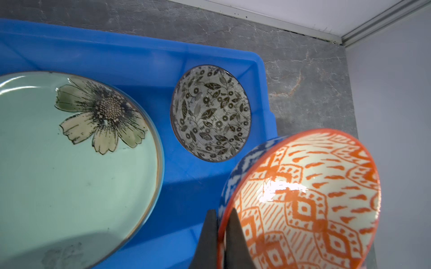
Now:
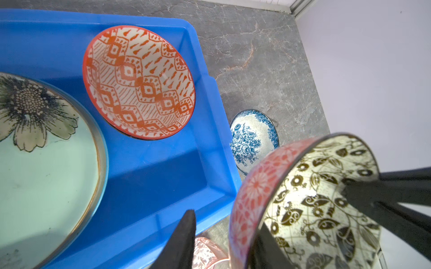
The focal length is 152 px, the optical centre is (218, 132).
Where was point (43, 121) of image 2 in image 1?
[117, 128]
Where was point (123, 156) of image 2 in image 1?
[170, 167]
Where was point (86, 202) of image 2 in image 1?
[142, 211]
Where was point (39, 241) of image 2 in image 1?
[99, 239]
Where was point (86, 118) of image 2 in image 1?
[153, 131]
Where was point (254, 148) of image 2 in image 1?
hidden
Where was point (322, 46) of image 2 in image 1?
[371, 85]
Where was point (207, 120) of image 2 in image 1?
hidden
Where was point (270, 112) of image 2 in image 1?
hidden
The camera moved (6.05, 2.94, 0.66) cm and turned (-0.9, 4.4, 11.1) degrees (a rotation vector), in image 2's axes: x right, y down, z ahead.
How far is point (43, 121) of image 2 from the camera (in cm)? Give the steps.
Same point in image 1: (117, 128)
Lens distortion: small
Corrected for the turn = (117, 128) rotated by (0.9, -4.4, -11.1) degrees = (100, 147)
Parallax in x = 100 − 43 = 57 px
Pixels from centre = 100 − 218 = -118 px
Depth = (focal length × move right − pixels from centre × move ahead) ÷ parallax = (152 × 6.05 − (-118) × 0.66) ÷ 57 = (919.6 − (-77.88)) ÷ 57 = 997.48 ÷ 57 = 17.5 cm
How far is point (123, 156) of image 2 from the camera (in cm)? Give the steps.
Same point in image 1: (170, 167)
Lens distortion: small
Corrected for the turn = (170, 167) rotated by (0.9, -4.4, -11.1) degrees = (165, 175)
Parallax in x = 165 − 123 = 42 px
Pixels from centre = 165 − 218 = -53 px
Depth = (focal length × move right − pixels from centre × move ahead) ÷ parallax = (152 × 6.05 − (-53) × 0.66) ÷ 42 = (919.6 − (-34.98)) ÷ 42 = 954.58 ÷ 42 = 22.7 cm
